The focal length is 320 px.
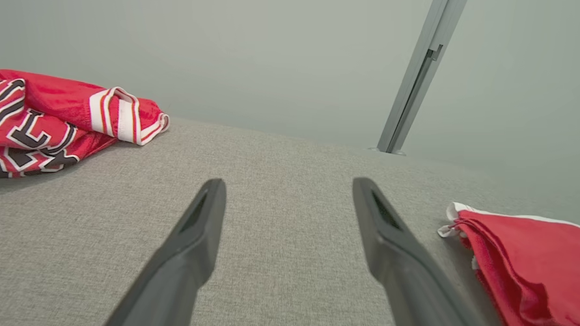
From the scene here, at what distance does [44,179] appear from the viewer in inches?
11.04

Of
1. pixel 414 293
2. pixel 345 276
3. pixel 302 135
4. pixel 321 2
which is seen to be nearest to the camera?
pixel 414 293

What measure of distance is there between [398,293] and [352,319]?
0.167 metres

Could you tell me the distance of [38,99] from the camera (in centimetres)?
27.8

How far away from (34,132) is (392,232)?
0.295 meters

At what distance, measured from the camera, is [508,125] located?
75.7cm

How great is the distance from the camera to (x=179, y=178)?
312 millimetres

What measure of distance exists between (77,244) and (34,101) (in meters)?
0.143

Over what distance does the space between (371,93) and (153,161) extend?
0.518 metres

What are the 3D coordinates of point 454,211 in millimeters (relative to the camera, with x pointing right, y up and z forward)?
(157, -46, 308)

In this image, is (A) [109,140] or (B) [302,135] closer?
(A) [109,140]

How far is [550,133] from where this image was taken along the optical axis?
76.3 cm

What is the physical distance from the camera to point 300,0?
0.605 m

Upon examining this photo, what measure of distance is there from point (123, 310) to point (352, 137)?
733 millimetres

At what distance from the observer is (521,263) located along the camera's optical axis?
23.5 centimetres

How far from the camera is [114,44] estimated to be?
648 millimetres

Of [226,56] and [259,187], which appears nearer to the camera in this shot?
[259,187]

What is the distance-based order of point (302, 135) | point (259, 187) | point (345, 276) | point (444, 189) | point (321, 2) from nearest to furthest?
1. point (345, 276)
2. point (259, 187)
3. point (444, 189)
4. point (321, 2)
5. point (302, 135)

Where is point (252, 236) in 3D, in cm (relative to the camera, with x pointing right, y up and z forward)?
(-3.0, -5.9, 26.4)

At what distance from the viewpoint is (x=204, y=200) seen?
0.095 metres

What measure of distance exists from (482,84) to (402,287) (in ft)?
2.567

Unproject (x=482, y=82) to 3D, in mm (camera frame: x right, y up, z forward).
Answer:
(433, 179, 702)

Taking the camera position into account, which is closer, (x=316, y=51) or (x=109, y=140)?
(x=109, y=140)
